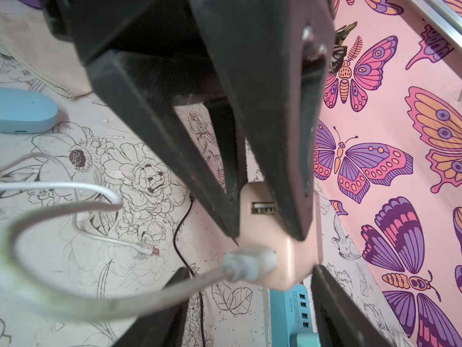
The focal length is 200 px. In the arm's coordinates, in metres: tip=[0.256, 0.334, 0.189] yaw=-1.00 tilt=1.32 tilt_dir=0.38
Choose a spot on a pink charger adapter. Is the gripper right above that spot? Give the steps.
Pink charger adapter: pixel (279, 235)
Going straight down, the gripper lands at: (252, 278)
Gap right in the image ~ -0.007 m, after correcting for the viewing angle (in raw pixels, the point is right of the landing spot)
Gap up in the image ~ 0.007 m
Image right, in the arm's axes = (cos(yaw), sin(yaw)) = (cos(-1.00), sin(-1.00)) = (0.540, -0.841)
Image up, in the arm's axes = (-sin(yaw), cos(yaw)) = (0.841, 0.540)
Move = gap right * image right + gap up * image up = -0.007 * (0.540, -0.841) + 0.007 * (0.841, 0.540) = (0.002, 0.010) m
Target = tip + move = (0.256, 0.334) + (0.002, 0.010) = (0.258, 0.344) m
Distance to move = sqrt(0.002**2 + 0.010**2) = 0.010 m
Lined up (within 0.02 m)? 0.010 < 0.02, so yes
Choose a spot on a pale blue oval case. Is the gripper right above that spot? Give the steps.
Pale blue oval case: pixel (13, 110)
Going straight down, the gripper lands at: (252, 278)
Gap right in the image ~ -0.190 m
Gap up in the image ~ 0.142 m
Image right, in the arm's axes = (cos(yaw), sin(yaw)) = (cos(-1.00), sin(-1.00)) = (0.540, -0.841)
Image up, in the arm's axes = (-sin(yaw), cos(yaw)) = (0.841, 0.540)
Move = gap right * image right + gap up * image up = -0.190 * (0.540, -0.841) + 0.142 * (0.841, 0.540) = (0.017, 0.236) m
Target = tip + move = (0.256, 0.334) + (0.017, 0.236) = (0.273, 0.570) m
Distance to move = sqrt(0.017**2 + 0.236**2) = 0.237 m
Lined up (within 0.02 m)? 0.237 >= 0.02, so no
